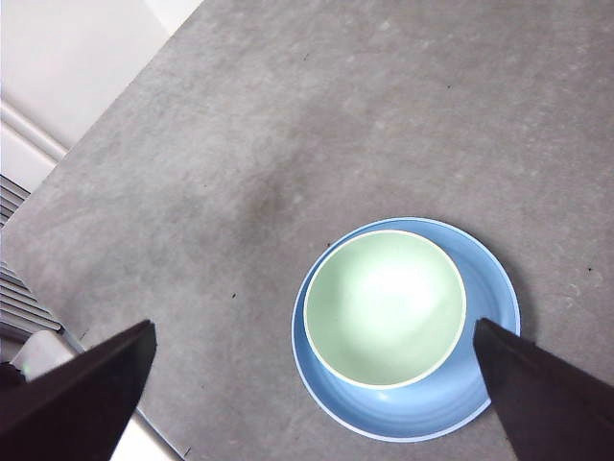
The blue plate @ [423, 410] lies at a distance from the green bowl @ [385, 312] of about 0.090 metres.
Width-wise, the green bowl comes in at 0.135 metres.
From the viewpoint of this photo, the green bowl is 0.407 metres away.
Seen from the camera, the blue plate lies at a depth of 0.355 metres.
